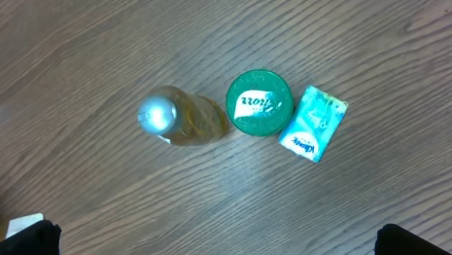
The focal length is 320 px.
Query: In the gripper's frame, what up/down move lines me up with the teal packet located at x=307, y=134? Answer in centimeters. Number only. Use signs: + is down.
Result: 8.4
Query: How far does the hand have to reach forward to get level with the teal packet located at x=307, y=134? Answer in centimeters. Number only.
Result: 24.0
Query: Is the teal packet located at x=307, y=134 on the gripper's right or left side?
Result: right
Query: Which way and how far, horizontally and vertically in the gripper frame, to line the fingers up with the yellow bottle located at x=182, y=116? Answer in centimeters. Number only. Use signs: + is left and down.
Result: 3.4, 2.5
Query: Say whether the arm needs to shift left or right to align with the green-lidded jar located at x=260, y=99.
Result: right
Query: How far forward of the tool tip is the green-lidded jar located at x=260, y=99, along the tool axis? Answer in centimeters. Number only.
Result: 20.8
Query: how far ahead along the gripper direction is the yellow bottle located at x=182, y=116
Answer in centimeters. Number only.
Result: 15.2
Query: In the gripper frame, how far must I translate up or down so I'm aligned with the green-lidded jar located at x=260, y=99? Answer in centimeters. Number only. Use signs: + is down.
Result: 3.2
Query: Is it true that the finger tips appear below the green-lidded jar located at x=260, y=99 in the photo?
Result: yes
